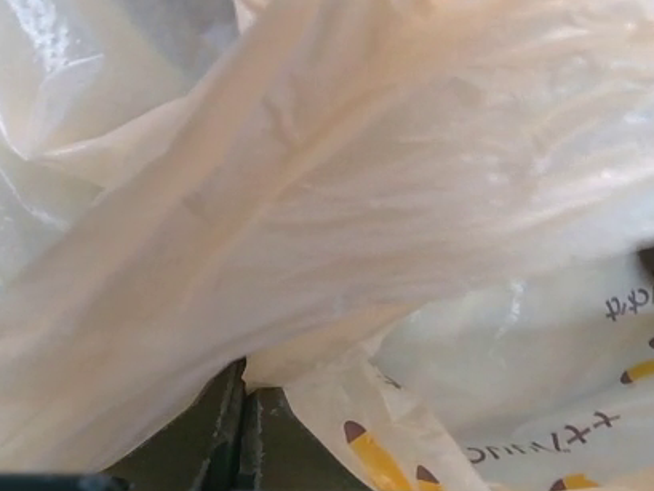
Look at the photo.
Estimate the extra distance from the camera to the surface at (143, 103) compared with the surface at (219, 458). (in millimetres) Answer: 88
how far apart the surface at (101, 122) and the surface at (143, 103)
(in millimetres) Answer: 13
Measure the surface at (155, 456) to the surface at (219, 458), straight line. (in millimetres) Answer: 9
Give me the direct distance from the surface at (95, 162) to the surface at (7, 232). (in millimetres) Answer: 31
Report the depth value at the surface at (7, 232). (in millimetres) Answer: 163
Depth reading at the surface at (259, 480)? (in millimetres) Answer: 78
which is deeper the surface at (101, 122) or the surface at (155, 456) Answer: surface at (101, 122)
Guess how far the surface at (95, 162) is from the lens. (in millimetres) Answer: 164
